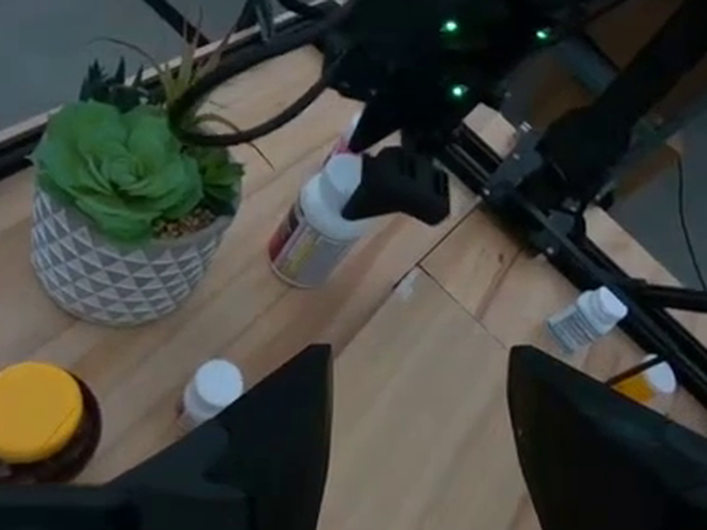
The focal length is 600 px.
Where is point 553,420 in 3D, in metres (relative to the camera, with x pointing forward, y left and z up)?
(0.084, -0.029, -0.022)

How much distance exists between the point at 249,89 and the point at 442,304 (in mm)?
330

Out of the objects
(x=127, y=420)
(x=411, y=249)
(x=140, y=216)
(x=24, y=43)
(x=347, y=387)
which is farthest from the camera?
(x=24, y=43)

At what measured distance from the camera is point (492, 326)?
2.158 ft

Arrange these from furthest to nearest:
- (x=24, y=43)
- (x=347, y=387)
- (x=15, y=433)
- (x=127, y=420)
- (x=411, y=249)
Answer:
(x=24, y=43) → (x=411, y=249) → (x=347, y=387) → (x=127, y=420) → (x=15, y=433)

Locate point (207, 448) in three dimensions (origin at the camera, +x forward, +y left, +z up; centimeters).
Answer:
(6.7, 1.6, -2.0)

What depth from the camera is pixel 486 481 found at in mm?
497

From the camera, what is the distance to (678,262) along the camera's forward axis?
272.2cm

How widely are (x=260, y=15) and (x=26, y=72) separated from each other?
1148mm

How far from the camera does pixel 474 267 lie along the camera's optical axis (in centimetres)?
69.5

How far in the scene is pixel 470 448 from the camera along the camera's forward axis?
0.507 metres

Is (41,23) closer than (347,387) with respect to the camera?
No

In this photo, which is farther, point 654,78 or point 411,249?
point 411,249

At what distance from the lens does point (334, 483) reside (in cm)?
43.8

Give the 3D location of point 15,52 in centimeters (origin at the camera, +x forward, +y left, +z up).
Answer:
(158.9, 88.2, 55.6)

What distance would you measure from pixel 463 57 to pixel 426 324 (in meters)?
0.267

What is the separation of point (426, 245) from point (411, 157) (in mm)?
300

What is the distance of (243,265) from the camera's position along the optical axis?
21.89 inches

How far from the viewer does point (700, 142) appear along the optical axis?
138.59 inches

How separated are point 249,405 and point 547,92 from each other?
8.628 ft

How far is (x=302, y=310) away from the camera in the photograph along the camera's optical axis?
0.559 metres

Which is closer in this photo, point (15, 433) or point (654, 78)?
point (15, 433)

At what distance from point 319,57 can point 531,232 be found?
1.153 feet
